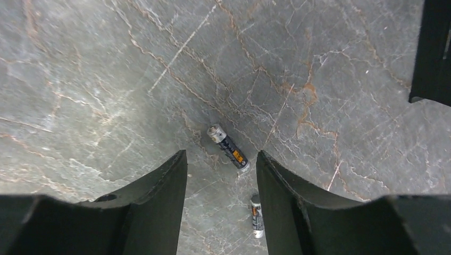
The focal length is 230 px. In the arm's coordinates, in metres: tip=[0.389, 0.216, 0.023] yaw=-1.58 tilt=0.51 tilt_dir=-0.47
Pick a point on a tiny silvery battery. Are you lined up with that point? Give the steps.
Tiny silvery battery: pixel (221, 139)
Spot straight below the gripper: (220, 150)
Gap right in the image ≈ 0.001 m
Gap up in the image ≈ 0.008 m
Image right, in the arm's axes = (cos(yaw), sin(yaw)) = (cos(-1.58), sin(-1.58)) = (-0.009, -1.000)
Image up, in the arm's axes = (-sin(yaw), cos(yaw)) = (1.000, -0.009)
Move = gap right · image right + gap up · image up = 0.001 · (-0.009, -1.000) + 0.008 · (1.000, -0.009) = (0.008, -0.001) m
New position = tip + move = (0.389, 0.216) + (0.008, -0.001) = (0.397, 0.215) m
Distance to move = √(0.008² + (-0.001)²) = 0.008 m
Lined up (within 0.02 m)? 0.008 < 0.02, so yes
